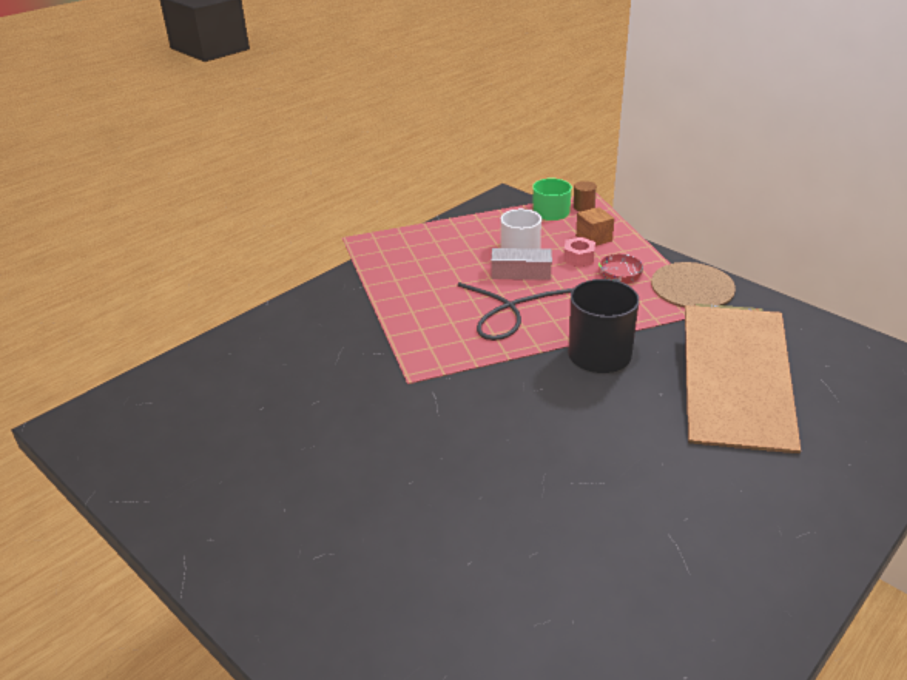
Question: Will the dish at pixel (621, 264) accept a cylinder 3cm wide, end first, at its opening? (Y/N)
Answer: Y

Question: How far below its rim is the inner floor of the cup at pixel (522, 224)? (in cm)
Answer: approximately 4cm

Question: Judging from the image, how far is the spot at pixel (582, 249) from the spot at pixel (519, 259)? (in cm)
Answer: approximately 11cm

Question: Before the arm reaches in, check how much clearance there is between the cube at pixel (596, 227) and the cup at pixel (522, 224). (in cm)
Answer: approximately 6cm

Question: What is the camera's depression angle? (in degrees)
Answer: approximately 37°

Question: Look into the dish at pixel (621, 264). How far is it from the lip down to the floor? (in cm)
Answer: approximately 1cm

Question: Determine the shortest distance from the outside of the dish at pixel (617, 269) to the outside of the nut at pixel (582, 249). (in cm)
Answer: approximately 1cm

